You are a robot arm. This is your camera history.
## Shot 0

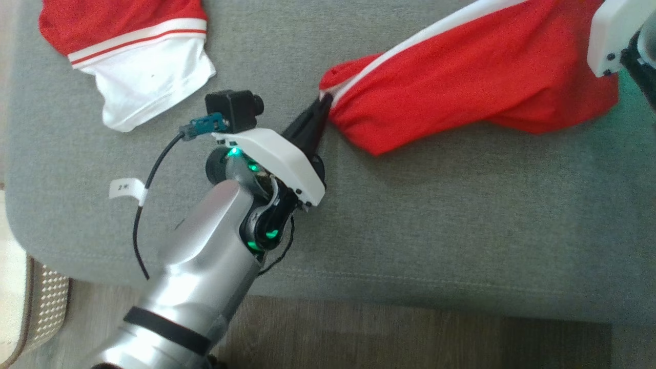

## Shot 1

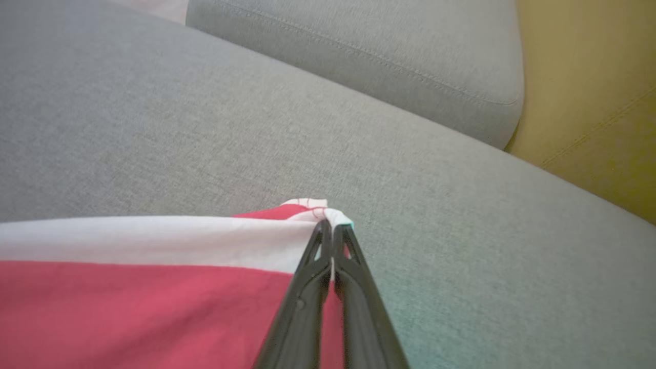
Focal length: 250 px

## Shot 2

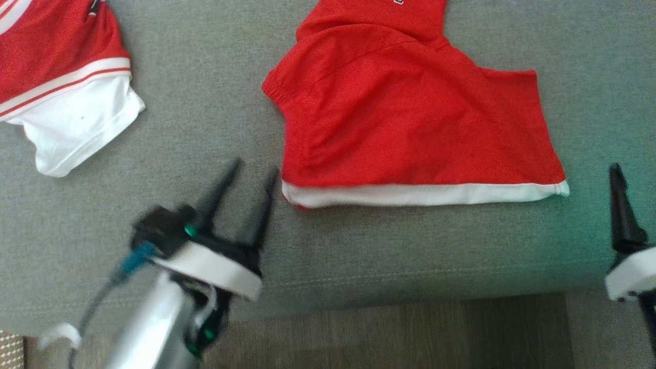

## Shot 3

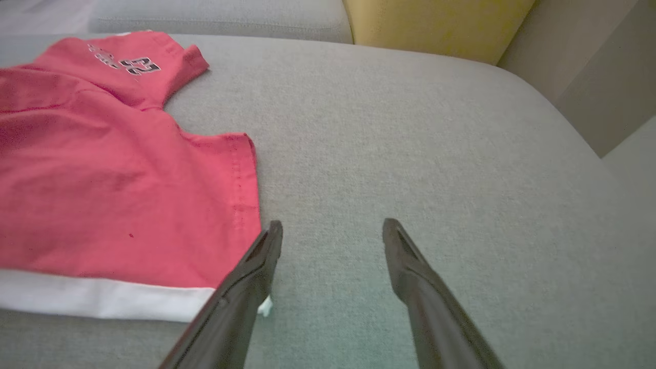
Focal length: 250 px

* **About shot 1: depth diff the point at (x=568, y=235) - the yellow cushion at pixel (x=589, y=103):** -6 centimetres
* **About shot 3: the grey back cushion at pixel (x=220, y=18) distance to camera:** 51 centimetres
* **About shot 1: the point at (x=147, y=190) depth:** 17 centimetres
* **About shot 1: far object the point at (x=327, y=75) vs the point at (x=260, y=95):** the point at (x=327, y=75)
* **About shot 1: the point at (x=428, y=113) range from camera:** 38 centimetres
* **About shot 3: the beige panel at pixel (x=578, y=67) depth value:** 37 centimetres
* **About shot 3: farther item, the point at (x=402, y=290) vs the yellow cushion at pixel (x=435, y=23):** the yellow cushion at pixel (x=435, y=23)
